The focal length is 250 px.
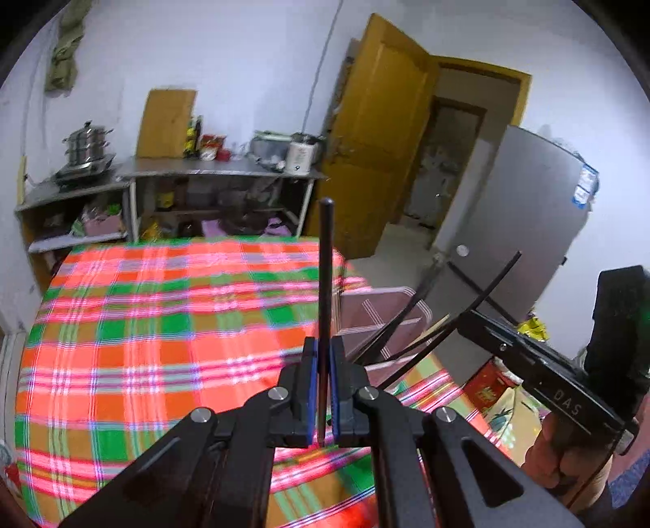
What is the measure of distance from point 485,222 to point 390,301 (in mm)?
911

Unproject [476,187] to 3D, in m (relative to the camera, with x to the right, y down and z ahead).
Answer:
(1.759, -1.040, 2.309)

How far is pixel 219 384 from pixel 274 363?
0.296 ft

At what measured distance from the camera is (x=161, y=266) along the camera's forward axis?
1.511 ft

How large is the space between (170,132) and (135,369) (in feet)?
4.649

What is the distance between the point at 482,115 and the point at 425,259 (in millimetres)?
1958

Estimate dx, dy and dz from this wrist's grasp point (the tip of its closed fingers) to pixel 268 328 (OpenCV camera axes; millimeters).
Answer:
(-88, 47, 277)

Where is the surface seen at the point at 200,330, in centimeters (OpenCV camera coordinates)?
(-19.0, 8.1, 35.7)

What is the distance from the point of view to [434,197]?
366.0 cm

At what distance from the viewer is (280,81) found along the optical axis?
1256mm

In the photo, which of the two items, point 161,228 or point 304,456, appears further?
point 161,228

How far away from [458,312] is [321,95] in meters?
1.678

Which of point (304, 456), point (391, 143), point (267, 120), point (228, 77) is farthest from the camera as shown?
point (391, 143)

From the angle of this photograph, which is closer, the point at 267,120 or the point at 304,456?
the point at 304,456

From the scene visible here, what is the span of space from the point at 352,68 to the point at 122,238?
1.617m

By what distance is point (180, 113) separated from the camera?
104.3cm

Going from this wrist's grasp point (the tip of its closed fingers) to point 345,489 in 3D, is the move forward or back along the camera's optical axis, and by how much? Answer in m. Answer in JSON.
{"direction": "forward", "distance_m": 0.092}

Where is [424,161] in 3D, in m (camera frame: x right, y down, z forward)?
(1.513, -1.722, 3.153)

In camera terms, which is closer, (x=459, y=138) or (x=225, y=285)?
(x=225, y=285)

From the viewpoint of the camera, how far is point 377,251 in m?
2.456

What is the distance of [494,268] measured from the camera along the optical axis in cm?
92.2

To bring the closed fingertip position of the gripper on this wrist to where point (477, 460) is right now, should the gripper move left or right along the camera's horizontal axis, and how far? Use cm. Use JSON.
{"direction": "right", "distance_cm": 4.3}

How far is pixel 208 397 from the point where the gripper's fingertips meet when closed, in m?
0.243

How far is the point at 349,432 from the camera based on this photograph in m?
0.065

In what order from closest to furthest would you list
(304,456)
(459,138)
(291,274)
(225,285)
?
(304,456) → (225,285) → (291,274) → (459,138)

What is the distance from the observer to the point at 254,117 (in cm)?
135.1

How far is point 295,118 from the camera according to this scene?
149.3 centimetres
